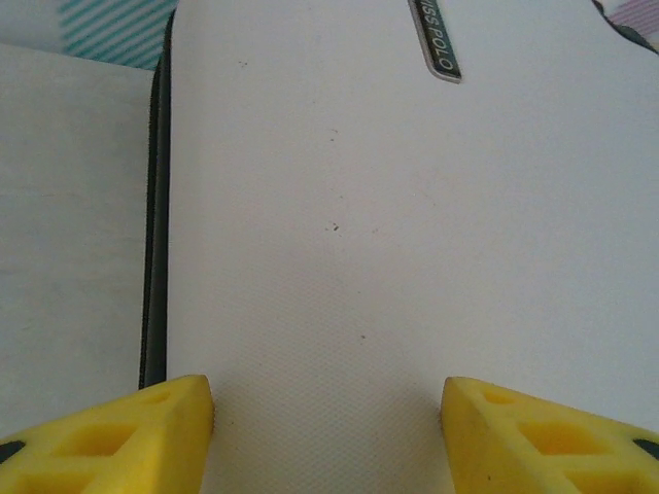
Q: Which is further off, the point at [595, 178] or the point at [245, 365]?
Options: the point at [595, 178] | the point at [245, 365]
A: the point at [595, 178]
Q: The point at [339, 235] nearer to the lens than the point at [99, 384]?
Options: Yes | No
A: Yes
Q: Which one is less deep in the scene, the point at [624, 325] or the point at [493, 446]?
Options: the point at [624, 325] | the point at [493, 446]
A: the point at [493, 446]
